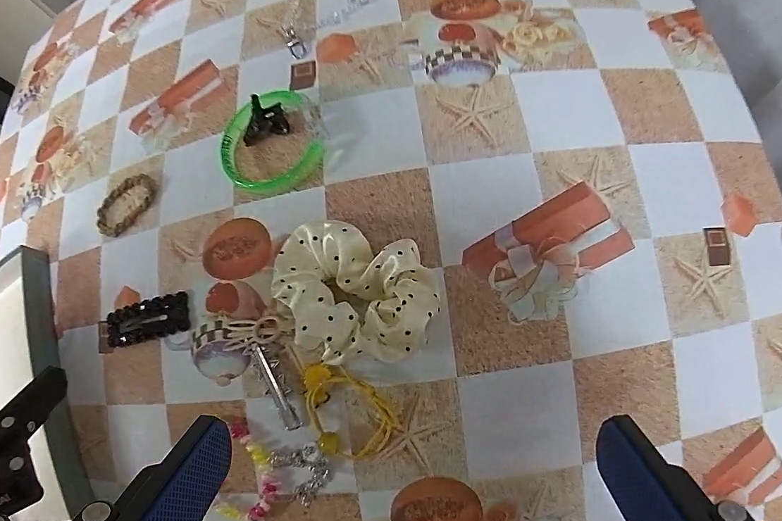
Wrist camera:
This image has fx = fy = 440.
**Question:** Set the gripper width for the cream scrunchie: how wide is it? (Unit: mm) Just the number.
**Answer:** 68

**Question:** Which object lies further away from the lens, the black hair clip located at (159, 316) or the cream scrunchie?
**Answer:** black hair clip

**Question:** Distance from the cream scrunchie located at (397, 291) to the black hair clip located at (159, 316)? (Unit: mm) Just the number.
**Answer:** 177

